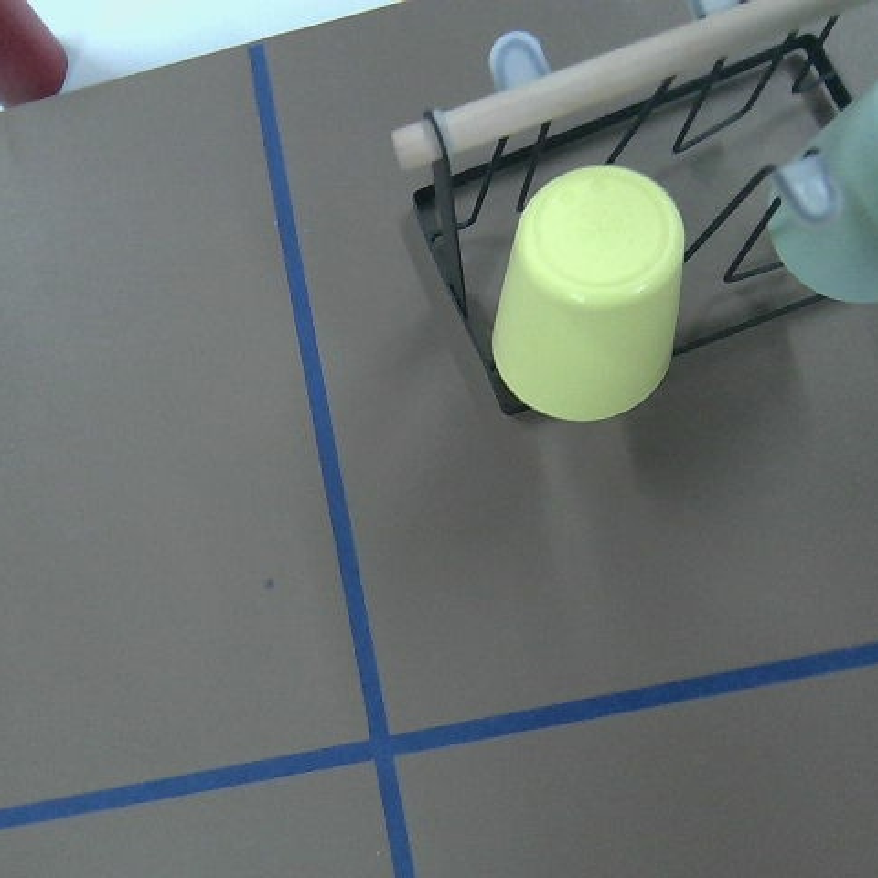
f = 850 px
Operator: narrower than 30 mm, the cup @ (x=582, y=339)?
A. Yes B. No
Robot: B
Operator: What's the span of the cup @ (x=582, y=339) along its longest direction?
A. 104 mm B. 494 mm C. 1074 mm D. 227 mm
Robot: A
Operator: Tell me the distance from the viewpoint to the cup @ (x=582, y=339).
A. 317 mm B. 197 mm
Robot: A
